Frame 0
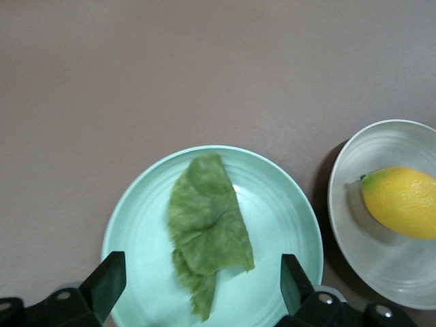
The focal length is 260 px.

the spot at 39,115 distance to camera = 260 mm.
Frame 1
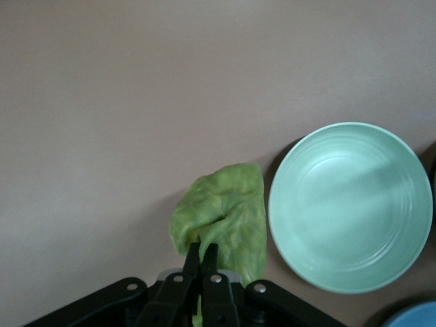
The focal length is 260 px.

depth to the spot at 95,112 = 306 mm.
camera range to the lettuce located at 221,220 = 154 mm.
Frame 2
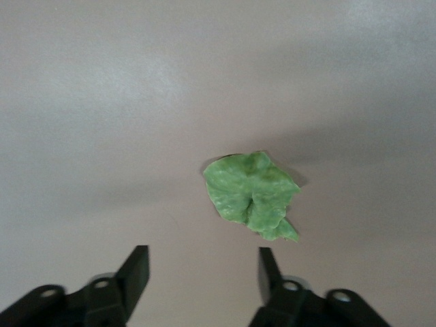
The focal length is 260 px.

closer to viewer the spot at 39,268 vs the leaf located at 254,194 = The leaf located at 254,194.
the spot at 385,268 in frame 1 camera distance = 306 mm.
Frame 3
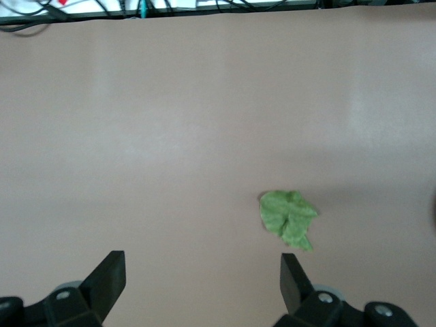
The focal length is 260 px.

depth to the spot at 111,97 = 540 mm.
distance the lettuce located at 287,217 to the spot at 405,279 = 273 mm.
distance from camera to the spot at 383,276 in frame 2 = 359 mm.
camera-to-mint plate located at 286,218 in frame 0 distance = 269 mm.
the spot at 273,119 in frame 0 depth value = 302 mm.
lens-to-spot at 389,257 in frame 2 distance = 349 mm.
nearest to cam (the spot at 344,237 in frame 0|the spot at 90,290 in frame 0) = The spot at 90,290 in frame 0.
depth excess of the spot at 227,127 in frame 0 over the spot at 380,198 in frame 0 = 42 mm.
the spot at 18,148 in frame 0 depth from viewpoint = 250 mm.
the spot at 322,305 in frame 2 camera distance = 107 mm.
